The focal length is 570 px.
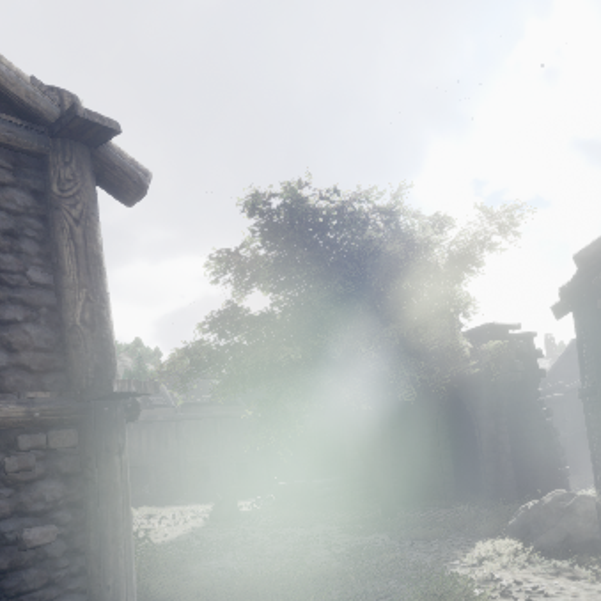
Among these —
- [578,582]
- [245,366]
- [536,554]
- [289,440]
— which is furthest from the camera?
[289,440]

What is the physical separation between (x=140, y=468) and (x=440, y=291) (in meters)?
31.7

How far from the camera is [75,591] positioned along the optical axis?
5.69m

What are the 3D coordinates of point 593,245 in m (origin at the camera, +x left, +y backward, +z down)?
(-7.42, -13.37, -1.37)

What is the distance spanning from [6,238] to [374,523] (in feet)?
41.3

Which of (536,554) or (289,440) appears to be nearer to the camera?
(536,554)

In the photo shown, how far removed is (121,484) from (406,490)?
62.9ft

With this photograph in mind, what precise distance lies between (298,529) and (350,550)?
417 cm

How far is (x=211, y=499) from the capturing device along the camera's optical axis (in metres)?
32.3

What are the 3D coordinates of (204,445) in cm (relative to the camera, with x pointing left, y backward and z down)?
(563, -3651, 926)

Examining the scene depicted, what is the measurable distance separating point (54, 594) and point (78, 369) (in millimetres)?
2110

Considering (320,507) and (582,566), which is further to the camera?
(320,507)

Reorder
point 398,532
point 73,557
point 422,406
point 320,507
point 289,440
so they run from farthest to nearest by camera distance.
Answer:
point 289,440, point 422,406, point 320,507, point 398,532, point 73,557

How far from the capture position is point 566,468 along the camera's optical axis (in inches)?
834

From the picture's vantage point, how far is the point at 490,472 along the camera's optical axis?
800 inches

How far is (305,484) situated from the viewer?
2400cm

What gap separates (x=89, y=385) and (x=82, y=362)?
0.25 meters

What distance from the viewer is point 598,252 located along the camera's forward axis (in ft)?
43.5

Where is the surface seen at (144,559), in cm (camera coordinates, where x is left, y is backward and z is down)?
(315, -1232, 549)

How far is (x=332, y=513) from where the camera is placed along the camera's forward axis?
20.0m

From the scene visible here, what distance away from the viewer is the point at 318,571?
434 inches

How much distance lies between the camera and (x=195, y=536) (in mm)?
16239

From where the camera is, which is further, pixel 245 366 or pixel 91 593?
pixel 245 366
